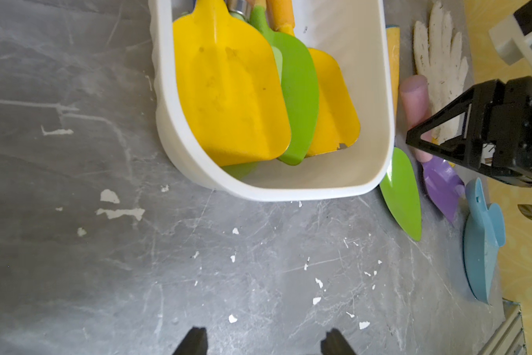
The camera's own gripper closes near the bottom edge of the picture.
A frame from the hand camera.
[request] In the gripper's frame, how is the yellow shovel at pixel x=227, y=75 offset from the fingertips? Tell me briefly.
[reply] Shift 0.019m to the left, 0.075m up and 0.118m forward.
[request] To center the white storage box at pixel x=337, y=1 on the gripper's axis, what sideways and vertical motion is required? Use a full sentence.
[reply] It's 0.067m to the right and 0.123m up in the gripper's frame.
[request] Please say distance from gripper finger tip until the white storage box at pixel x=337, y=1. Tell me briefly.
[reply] 0.247m from the fingertips.
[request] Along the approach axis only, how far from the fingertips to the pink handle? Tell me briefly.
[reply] Looks like 0.258m.
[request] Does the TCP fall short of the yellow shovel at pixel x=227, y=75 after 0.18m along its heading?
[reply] No.
